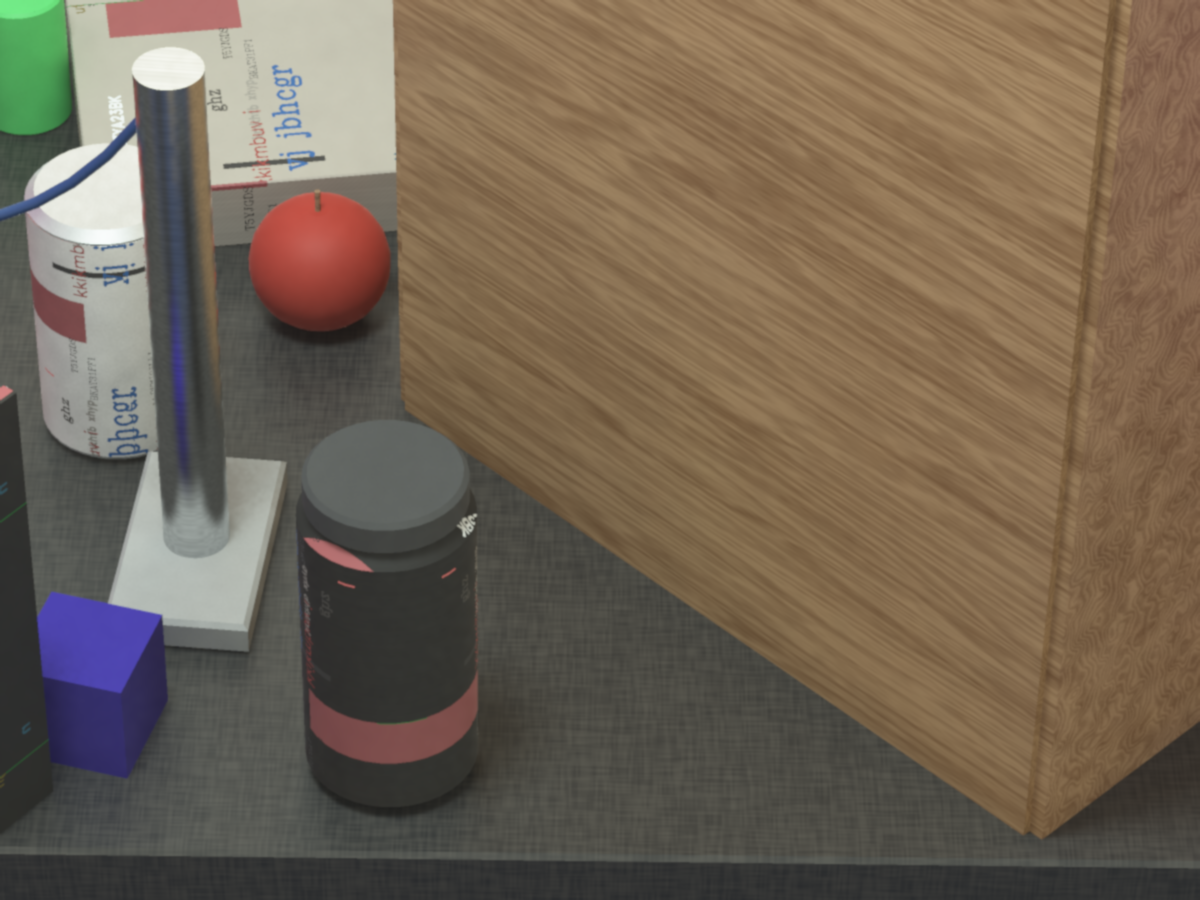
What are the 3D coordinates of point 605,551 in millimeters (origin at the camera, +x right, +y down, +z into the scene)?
(2, 42, 1885)

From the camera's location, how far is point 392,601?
1693 millimetres

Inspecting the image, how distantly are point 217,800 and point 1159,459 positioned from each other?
1.272 ft

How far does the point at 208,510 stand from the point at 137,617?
7.4cm

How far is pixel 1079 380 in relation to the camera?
161.7 cm

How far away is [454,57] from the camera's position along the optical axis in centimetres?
180.2

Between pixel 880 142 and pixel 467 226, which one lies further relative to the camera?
pixel 467 226

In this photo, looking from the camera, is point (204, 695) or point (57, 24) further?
point (57, 24)

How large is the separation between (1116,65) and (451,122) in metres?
0.38

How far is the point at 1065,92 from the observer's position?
1546 mm

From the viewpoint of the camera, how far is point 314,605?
1.71 metres

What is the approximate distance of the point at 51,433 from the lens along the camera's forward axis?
193.0 cm

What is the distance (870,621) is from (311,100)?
1.418 feet

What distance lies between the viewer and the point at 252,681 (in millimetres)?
1824

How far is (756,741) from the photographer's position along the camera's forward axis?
70.92 inches

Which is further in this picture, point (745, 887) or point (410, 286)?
point (410, 286)

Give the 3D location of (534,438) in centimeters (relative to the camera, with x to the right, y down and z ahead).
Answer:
(-2.7, -0.5, 188.7)
